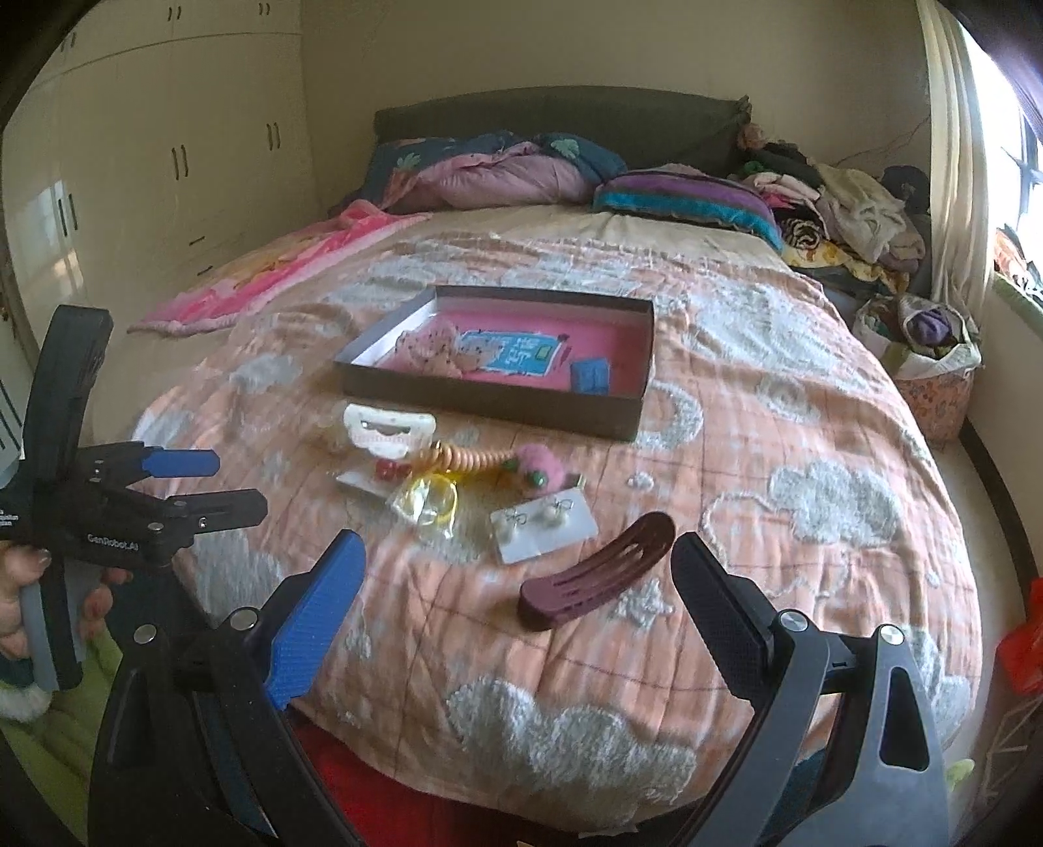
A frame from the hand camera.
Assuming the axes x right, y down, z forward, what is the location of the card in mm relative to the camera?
(17, 65, 253)
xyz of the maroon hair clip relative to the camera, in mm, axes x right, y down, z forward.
(48, 87, 229)
